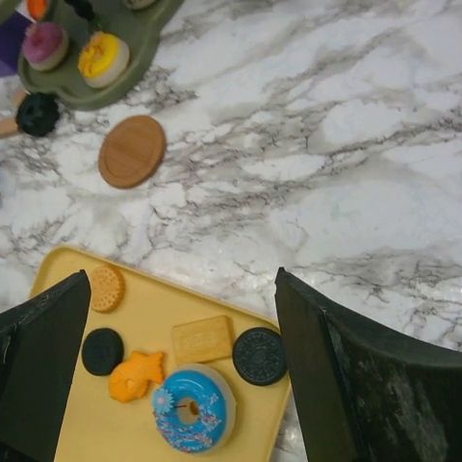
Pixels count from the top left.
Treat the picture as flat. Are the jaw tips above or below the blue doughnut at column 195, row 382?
above
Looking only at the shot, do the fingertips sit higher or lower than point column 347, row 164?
lower
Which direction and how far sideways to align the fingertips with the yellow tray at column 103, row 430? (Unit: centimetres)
8.4 cm left
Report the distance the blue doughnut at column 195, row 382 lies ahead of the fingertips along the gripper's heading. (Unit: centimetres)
2.2 cm
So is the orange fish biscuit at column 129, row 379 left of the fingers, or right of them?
left
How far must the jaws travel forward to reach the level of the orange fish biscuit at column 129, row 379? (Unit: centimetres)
3.9 cm
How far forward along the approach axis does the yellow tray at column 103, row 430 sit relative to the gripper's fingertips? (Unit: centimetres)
0.7 cm
